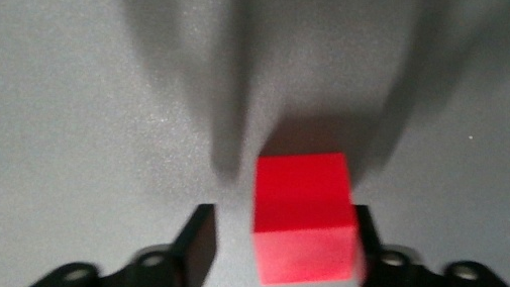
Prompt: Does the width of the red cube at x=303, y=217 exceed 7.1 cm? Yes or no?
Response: No

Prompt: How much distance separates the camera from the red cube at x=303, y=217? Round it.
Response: 13 cm

